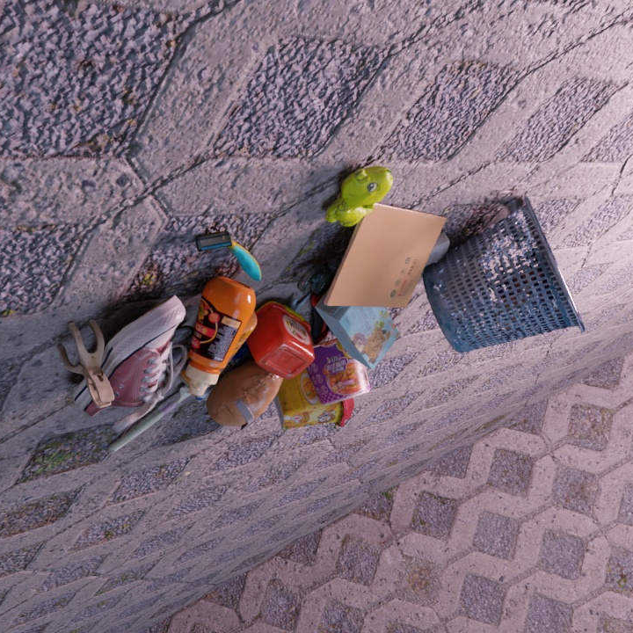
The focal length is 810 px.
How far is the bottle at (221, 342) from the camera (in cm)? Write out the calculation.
Opposite edges: (231, 278), (202, 397)
Real span parallel to the image plane ≈ 15.0 cm
Span in pixels = √((231 - 202)² + (397 - 278)²) = 122 px
Distance from the camera = focal length × real span / span in pixels = 810 × 15.0 / 122 = 99.6 cm
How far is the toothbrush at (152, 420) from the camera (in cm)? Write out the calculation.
Opposite edges: (109, 452), (188, 390)
Real span parallel to the image plane ≈ 15.6 cm
Span in pixels = √((188 - 109)² + (452 - 390)²) = 100 px
Distance from the camera = focal length × real span / span in pixels = 810 × 15.6 / 100 = 126.4 cm
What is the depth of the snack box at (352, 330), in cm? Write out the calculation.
Opposite edges: (320, 300), (372, 369)
Real span parallel to the image plane ≈ 12.6 cm
Span in pixels = √((372 - 320)² + (369 - 300)²) = 86 px
Distance from the camera = focal length × real span / span in pixels = 810 × 12.6 / 86 = 118.7 cm
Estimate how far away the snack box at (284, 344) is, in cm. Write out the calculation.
Opposite edges: (280, 303), (280, 377)
Real span parallel to the image plane ≈ 10.4 cm
Span in pixels = 377 - 303 = 74 px
Distance from the camera = focal length × real span / span in pixels = 810 × 10.4 / 74 = 113.8 cm
